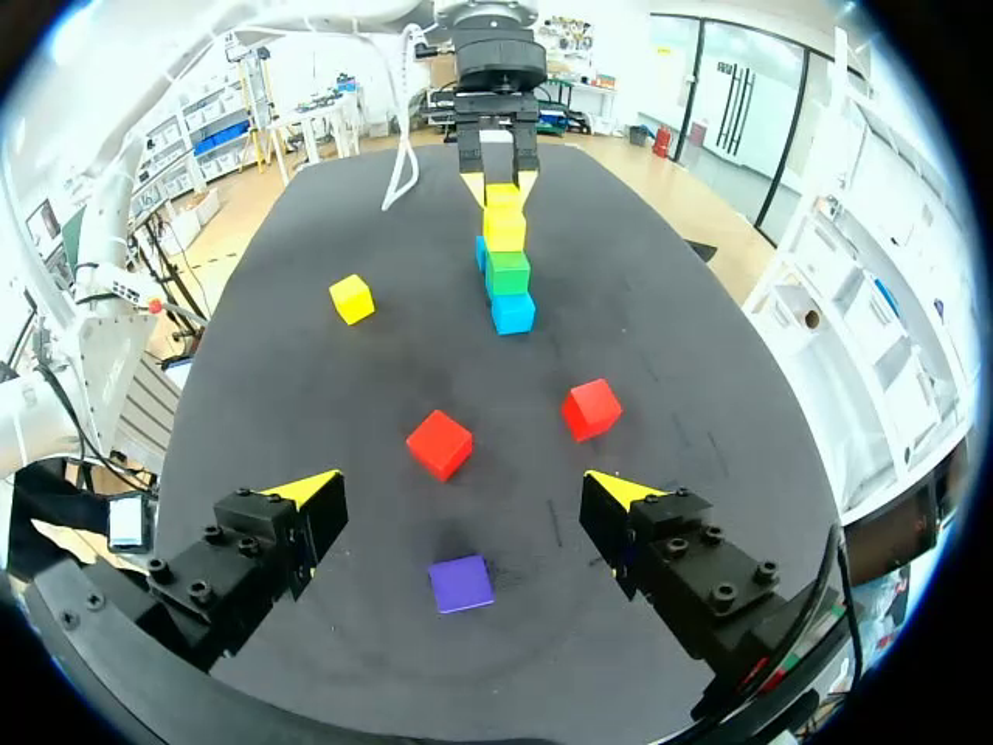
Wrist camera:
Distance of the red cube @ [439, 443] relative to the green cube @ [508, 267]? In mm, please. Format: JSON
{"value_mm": 147}
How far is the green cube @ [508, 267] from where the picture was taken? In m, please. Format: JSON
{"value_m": 0.256}
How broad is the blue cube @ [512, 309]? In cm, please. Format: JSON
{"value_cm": 3.6}
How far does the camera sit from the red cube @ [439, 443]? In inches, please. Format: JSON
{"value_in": 7.8}
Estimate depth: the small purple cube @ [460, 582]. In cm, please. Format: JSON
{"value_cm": 14.6}
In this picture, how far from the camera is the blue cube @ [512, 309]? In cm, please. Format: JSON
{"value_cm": 27.1}
